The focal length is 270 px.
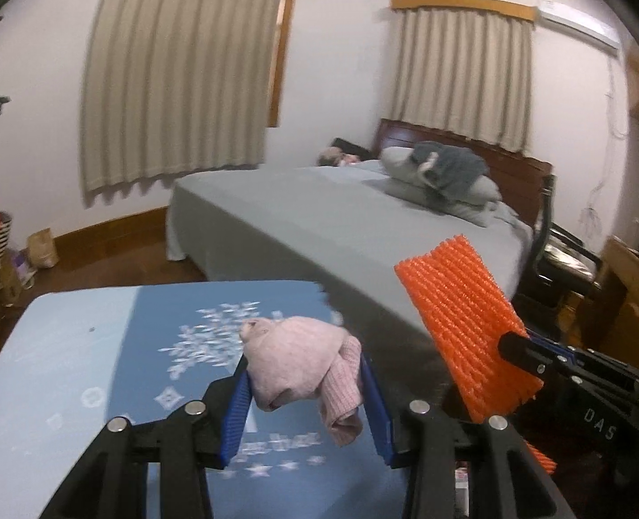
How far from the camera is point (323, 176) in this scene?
5.996 ft

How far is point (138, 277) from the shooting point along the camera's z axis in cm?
132.9

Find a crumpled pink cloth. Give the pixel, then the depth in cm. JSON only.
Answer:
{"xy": [301, 360], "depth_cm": 9.7}

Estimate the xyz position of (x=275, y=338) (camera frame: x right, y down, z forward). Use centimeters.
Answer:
(-1.7, 3.0, 10.0)

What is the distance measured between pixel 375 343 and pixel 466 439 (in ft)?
1.98

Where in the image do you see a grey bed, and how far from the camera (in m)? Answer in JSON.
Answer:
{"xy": [351, 217], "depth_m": 1.056}

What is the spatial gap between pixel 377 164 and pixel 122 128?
2.10m

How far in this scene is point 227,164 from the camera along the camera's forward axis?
2.13 metres

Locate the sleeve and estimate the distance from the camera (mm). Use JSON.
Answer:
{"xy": [461, 319], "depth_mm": 161}

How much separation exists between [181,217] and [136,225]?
2.095ft

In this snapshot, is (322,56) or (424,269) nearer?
(424,269)

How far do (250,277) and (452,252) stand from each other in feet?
2.92

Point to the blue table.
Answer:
(61, 360)

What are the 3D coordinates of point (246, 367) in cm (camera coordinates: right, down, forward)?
(-2.9, 4.2, 9.8)

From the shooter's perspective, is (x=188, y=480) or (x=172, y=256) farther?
(x=172, y=256)

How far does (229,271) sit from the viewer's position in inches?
44.36

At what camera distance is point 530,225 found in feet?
5.69

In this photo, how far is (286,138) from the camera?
8.179 feet

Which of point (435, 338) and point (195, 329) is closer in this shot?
point (435, 338)

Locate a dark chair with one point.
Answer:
(546, 204)

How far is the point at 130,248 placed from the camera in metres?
1.63

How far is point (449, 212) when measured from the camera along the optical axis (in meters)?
1.40
